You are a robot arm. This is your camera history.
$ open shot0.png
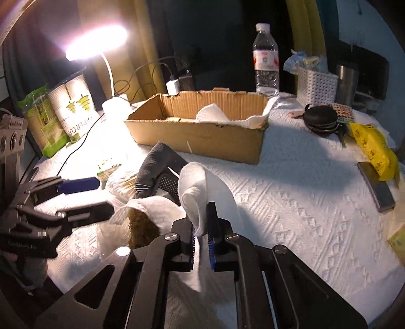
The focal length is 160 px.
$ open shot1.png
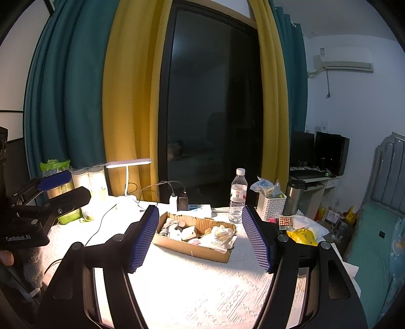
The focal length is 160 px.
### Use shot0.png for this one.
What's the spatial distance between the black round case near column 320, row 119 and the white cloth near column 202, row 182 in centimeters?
Roughly 27.8 cm.

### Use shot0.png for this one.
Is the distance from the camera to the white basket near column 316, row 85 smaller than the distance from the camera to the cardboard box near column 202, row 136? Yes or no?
no

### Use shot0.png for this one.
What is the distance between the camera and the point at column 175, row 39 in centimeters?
About 61.2 cm from the camera.

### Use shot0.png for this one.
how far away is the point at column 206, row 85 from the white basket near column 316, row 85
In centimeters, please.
Looks like 64.7 cm.

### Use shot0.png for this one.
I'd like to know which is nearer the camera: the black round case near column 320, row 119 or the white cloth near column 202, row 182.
That's the white cloth.

